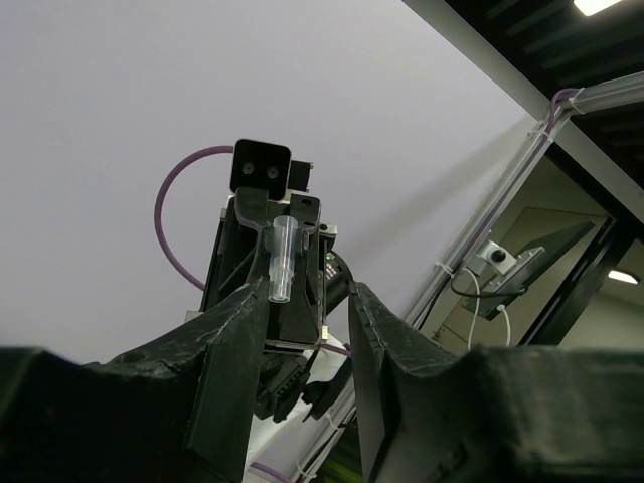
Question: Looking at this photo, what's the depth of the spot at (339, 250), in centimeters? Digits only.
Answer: 69

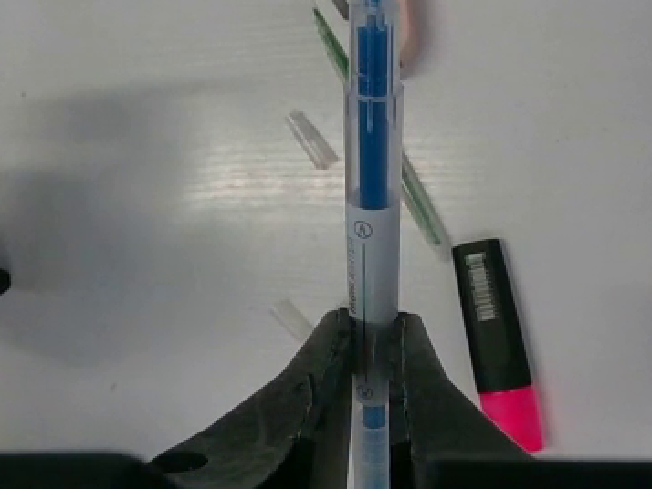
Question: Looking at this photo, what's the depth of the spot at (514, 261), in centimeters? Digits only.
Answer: 35

